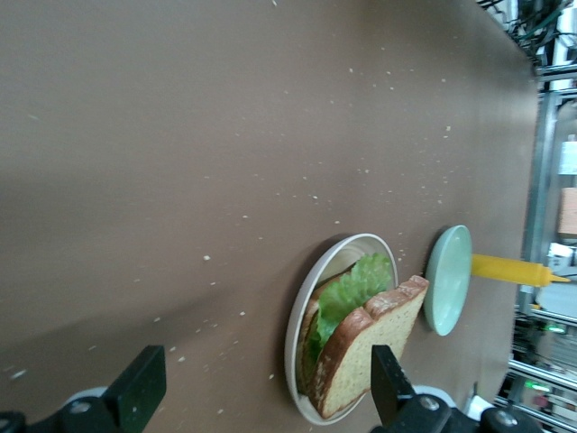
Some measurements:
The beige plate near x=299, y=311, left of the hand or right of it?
right
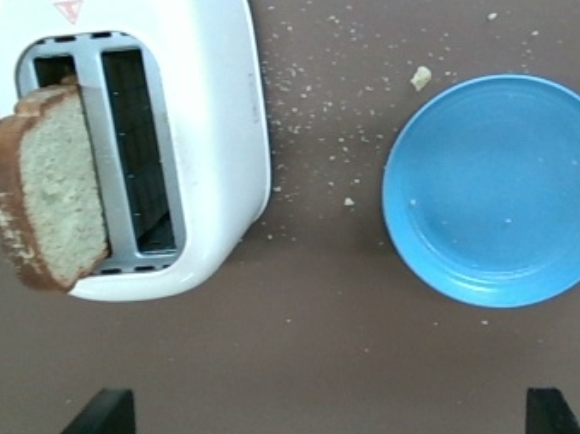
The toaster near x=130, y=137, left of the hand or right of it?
left
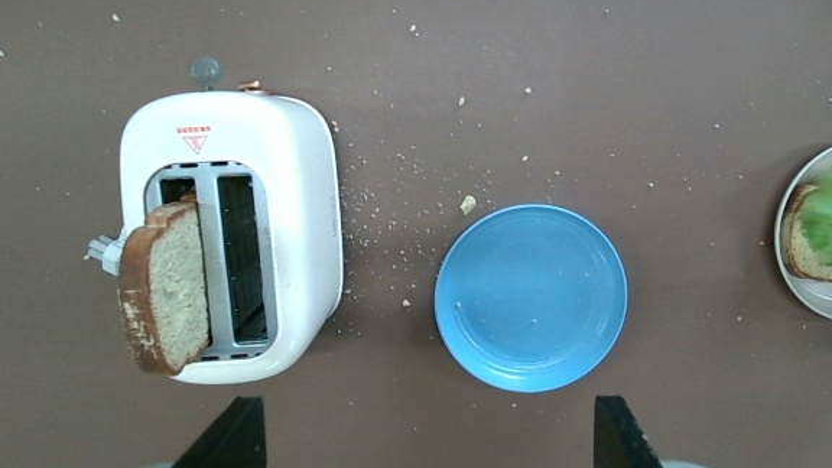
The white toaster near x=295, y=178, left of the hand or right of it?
left
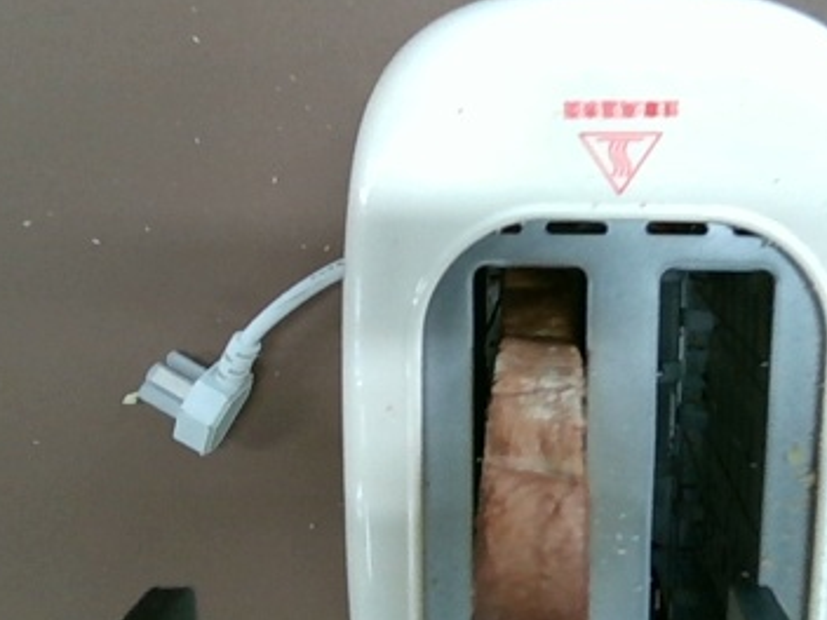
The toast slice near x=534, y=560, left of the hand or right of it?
right
